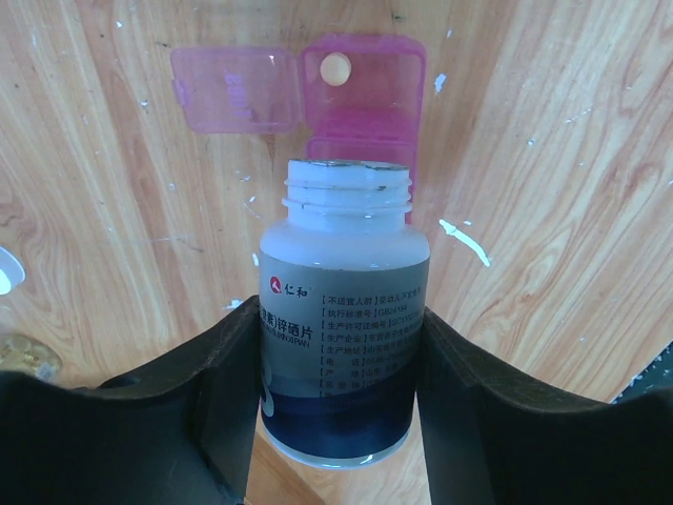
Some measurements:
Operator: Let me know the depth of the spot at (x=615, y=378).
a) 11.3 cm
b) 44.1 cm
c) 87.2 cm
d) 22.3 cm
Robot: d)
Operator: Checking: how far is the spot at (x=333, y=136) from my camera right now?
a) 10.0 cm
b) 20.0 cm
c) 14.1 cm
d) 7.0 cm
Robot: c)
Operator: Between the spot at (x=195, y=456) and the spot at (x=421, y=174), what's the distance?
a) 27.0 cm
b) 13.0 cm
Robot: b)
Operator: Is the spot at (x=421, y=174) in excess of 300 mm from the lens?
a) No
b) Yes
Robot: a)
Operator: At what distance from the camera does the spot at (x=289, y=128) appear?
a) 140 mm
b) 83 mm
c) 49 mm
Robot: a)
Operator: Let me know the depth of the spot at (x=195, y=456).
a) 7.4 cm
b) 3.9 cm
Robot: a)
